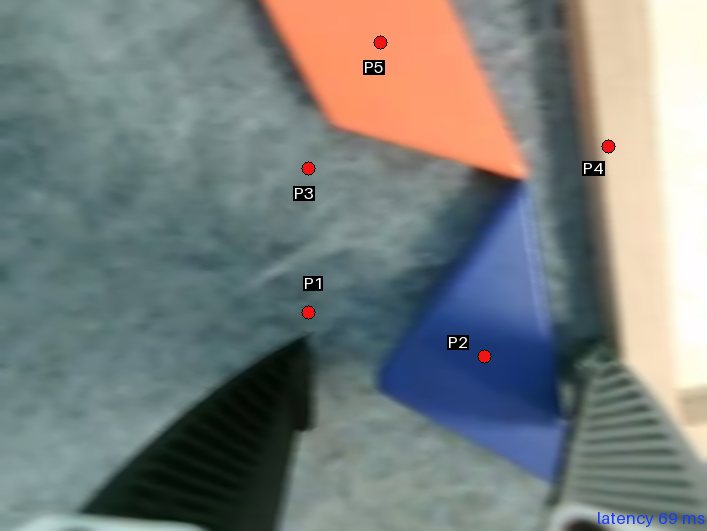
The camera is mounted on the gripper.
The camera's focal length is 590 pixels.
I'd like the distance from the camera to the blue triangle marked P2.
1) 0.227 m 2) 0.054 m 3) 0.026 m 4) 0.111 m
4
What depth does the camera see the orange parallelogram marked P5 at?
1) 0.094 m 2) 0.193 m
1
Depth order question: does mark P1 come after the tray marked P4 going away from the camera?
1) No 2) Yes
2
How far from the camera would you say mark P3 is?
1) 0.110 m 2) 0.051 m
1
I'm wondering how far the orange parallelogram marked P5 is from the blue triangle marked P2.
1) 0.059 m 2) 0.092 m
1
